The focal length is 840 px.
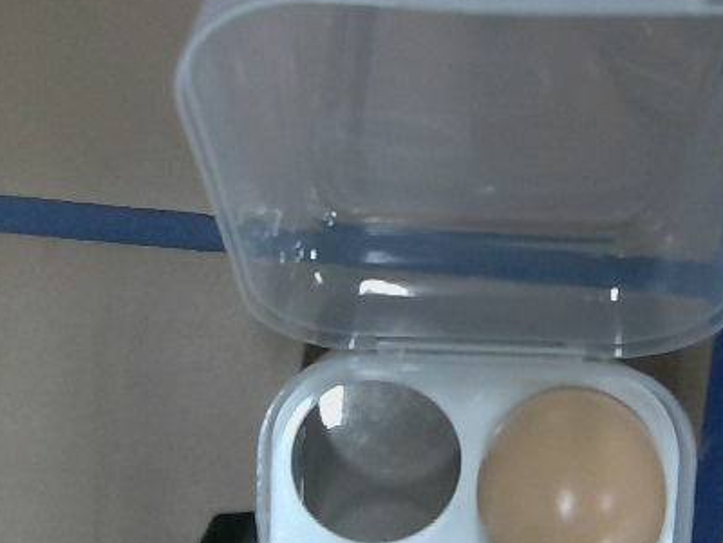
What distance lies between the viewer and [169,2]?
221 millimetres

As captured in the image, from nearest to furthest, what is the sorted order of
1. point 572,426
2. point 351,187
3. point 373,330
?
point 572,426, point 373,330, point 351,187

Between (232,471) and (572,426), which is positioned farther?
(232,471)

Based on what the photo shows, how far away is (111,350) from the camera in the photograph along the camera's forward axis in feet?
0.761

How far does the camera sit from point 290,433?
0.633 feet

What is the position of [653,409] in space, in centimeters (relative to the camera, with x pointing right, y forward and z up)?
(6.7, 18.7, -3.2)

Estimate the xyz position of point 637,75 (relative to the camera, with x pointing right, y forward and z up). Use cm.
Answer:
(7.2, 21.2, 5.1)

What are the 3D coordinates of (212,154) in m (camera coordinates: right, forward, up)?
(-0.038, 0.220, 0.030)

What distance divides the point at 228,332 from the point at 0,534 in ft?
0.279

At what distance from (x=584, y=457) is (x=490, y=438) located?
0.024 meters

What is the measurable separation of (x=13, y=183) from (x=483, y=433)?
0.140 m

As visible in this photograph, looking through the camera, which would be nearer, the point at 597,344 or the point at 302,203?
the point at 597,344

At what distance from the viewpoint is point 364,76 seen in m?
0.217

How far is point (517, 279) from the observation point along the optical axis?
0.219 metres

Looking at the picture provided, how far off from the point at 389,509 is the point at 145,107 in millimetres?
121

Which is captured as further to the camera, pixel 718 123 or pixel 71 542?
pixel 71 542

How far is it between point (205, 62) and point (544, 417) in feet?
0.399

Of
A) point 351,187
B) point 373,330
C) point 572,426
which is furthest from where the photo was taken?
point 351,187

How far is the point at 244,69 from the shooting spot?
217 millimetres

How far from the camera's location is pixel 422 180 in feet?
0.719

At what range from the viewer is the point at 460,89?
0.709 feet

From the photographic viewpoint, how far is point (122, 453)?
23.4 cm

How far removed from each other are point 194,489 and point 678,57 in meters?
0.174
